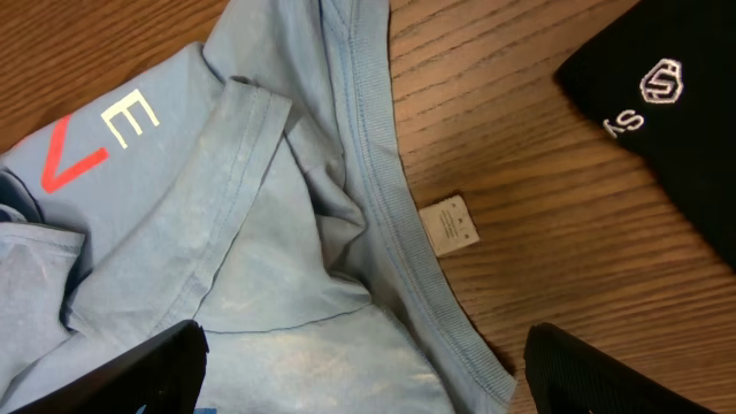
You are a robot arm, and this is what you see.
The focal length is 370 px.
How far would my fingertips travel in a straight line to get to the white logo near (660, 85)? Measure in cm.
~15.6 cm

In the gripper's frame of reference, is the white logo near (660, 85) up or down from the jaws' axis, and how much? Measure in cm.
up 5.3 cm

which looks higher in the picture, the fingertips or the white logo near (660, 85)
the white logo near (660, 85)

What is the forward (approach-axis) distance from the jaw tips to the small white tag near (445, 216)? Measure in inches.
~4.1 in

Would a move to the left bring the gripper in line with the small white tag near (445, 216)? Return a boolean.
false

